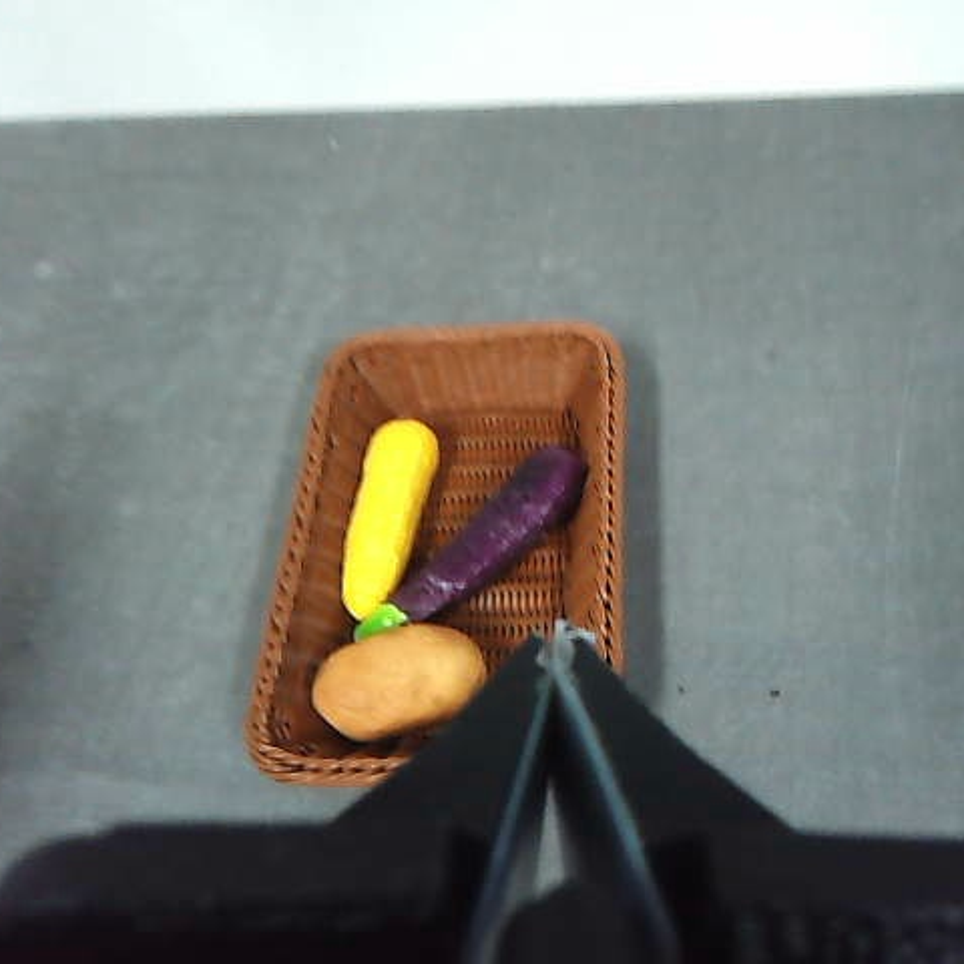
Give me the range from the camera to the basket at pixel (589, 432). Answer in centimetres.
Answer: 56.9 centimetres
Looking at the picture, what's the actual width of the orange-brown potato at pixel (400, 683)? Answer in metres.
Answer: 0.054 metres
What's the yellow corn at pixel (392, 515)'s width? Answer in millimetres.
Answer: 41 millimetres
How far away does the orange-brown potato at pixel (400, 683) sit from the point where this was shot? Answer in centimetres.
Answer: 46.2 centimetres
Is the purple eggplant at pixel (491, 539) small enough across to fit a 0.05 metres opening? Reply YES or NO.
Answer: YES
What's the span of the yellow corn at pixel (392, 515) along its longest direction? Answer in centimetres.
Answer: 12.7 centimetres
